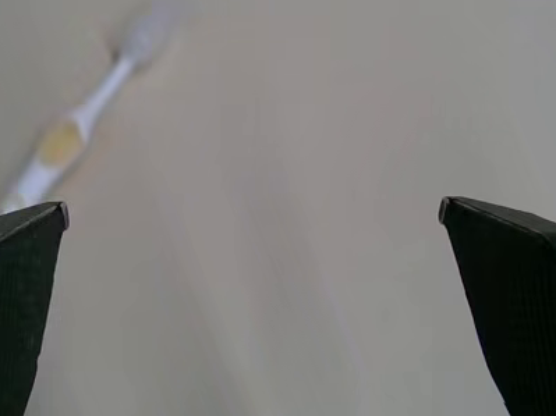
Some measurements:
Measured from the camera, the point at 43,121 is 20.9 cm away.
The segment joining the point at 212,381 and the point at 546,377 has a length of 13.8 cm.
Of the two, the point at 212,381 and the point at 10,347, the farther is the point at 212,381.
The distance from the camera to the point at 204,352 is 19.7 cm.
In this image, the depth of the point at 495,351 is roughly 8.8 cm.
The range from the camera to the point at 254,256 is 21.7 cm.
The range from the camera to the point at 546,377 is 7.5 cm.
